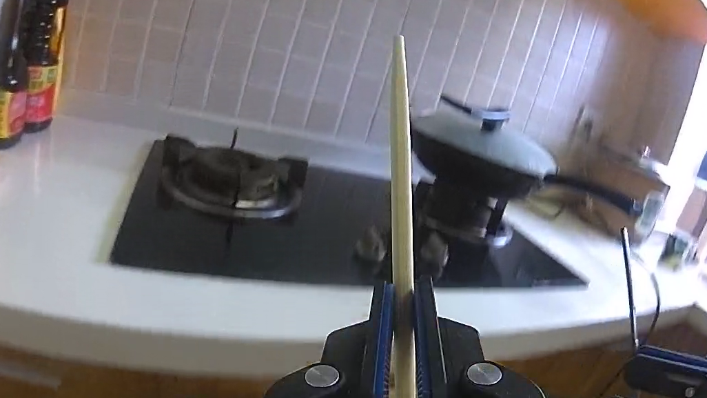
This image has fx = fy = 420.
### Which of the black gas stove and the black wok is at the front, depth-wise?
The black gas stove is closest.

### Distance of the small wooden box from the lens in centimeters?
I'd estimate 107.2 centimeters.

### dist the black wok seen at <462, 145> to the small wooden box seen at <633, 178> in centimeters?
Around 67.6 centimeters.

